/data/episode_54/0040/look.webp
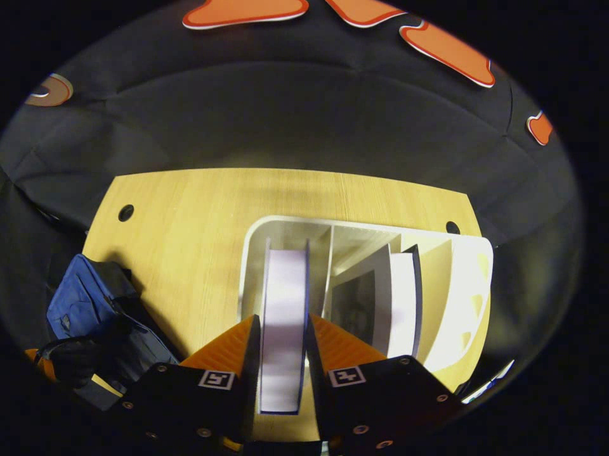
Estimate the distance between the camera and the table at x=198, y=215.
37.7 cm

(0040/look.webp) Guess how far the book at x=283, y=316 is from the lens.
13.3 cm

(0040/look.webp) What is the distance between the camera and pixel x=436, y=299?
21.7 cm

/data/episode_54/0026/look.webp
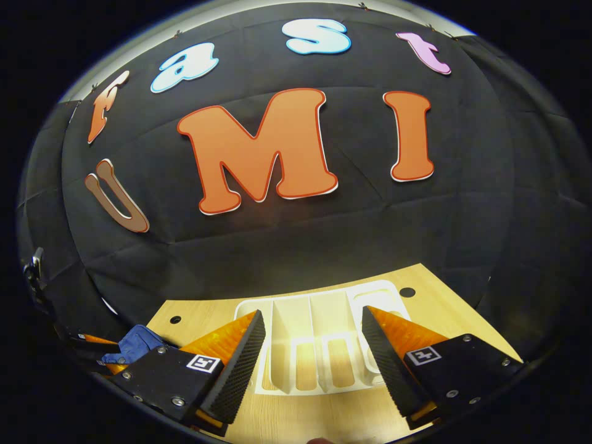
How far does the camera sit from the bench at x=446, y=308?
40.9 cm

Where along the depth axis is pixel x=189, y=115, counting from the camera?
36.7 cm

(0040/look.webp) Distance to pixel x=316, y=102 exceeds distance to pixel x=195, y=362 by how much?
16.7 cm

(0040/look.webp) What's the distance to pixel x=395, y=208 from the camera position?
43.8 cm

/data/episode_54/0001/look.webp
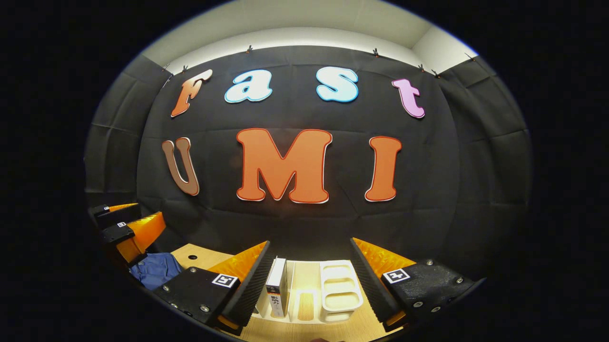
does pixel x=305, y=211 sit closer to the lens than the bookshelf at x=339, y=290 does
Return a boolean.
False

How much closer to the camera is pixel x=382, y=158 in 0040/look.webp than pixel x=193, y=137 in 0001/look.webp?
14.9 cm

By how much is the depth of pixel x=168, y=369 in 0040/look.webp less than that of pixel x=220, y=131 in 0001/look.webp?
47.2 cm

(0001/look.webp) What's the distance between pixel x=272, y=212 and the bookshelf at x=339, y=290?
39.7 cm

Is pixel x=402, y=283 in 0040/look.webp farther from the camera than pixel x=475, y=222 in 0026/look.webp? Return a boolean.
False

